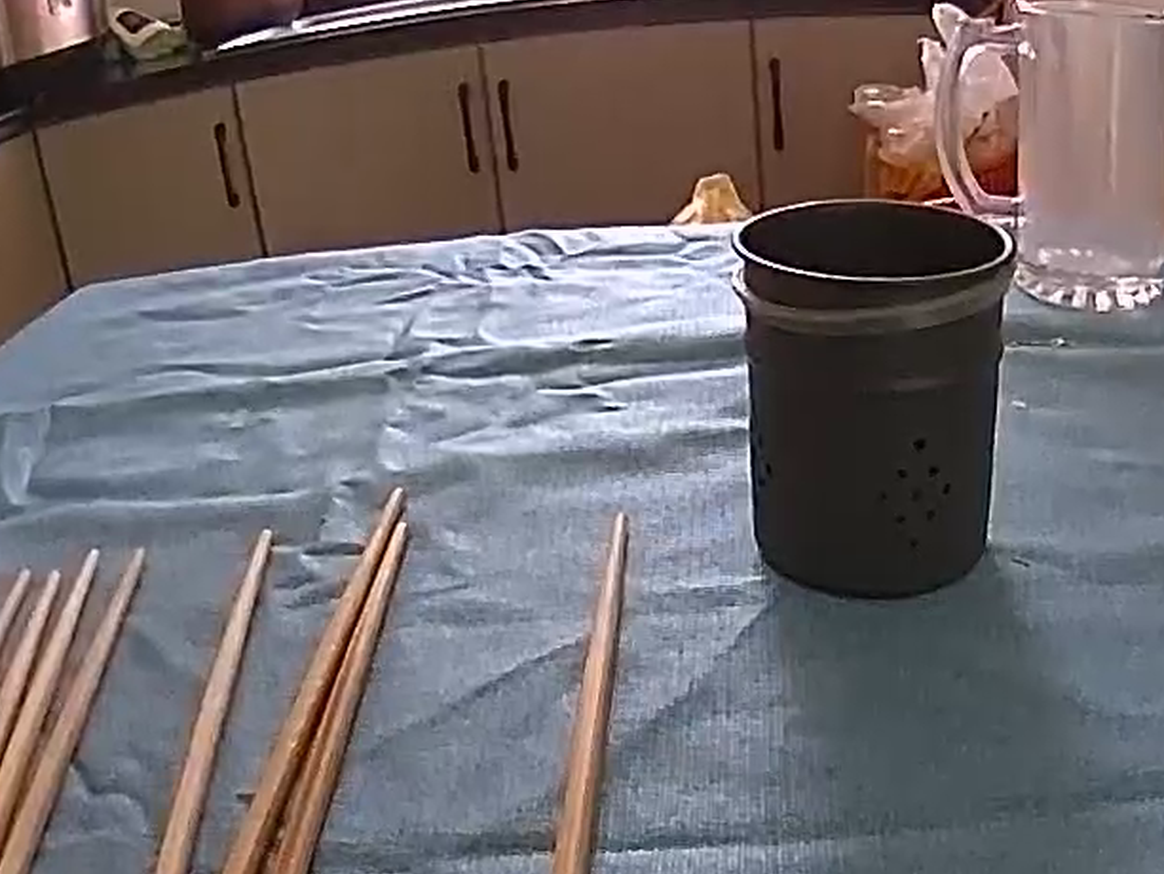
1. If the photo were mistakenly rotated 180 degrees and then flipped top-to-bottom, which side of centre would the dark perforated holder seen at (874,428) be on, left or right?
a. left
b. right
a. left
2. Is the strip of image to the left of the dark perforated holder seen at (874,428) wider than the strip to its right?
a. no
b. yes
b. yes
